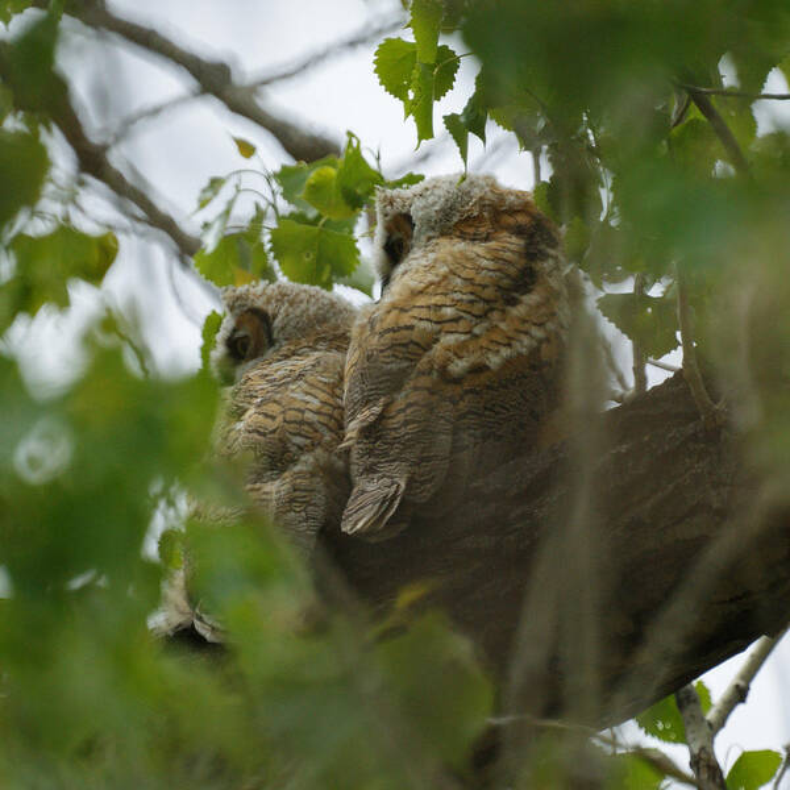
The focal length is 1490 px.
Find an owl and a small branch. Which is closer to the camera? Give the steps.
Owl: pixel (452, 346), depth ≈ 152.7 cm
Small branch: pixel (691, 360), depth ≈ 136.3 cm
Comparison: 136.3 < 152.7
Closer to the camera: small branch
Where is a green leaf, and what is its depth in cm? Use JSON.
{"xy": [437, 686], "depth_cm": 98.8}
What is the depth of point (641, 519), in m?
1.443
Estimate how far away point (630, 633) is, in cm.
144.7
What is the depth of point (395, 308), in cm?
157.6
